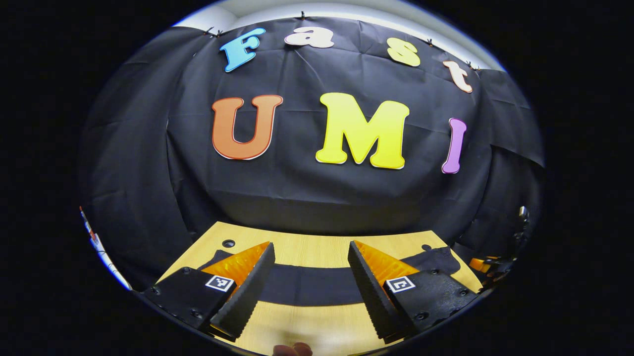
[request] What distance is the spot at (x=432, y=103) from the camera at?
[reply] 19.7 inches
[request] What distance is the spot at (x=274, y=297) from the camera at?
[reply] 11.4 inches
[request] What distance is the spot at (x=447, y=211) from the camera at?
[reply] 25.8 inches
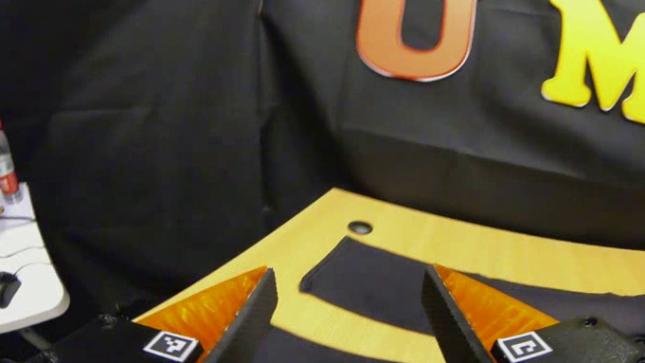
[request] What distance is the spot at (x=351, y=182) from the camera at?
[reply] 32.1 inches
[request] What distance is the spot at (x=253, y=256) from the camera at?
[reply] 18.7 inches
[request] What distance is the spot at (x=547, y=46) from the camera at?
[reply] 17.9 inches
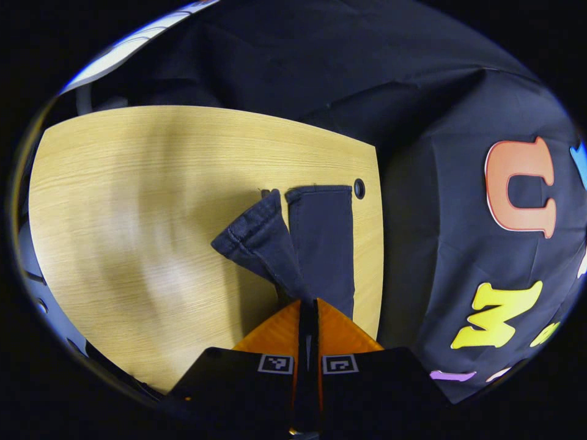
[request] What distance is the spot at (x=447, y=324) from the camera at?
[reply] 16.7 inches
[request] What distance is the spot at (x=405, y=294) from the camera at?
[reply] 22.0 inches
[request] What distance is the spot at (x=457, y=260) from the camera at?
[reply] 16.1 inches
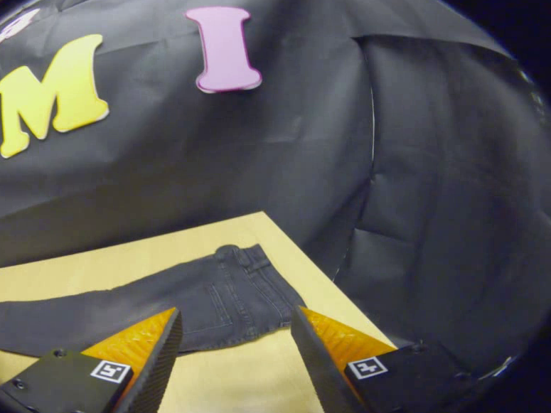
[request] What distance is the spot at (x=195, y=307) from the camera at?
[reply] 11.3 inches
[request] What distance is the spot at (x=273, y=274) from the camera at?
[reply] 14.2 inches
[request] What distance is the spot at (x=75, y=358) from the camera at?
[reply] 1.7 inches
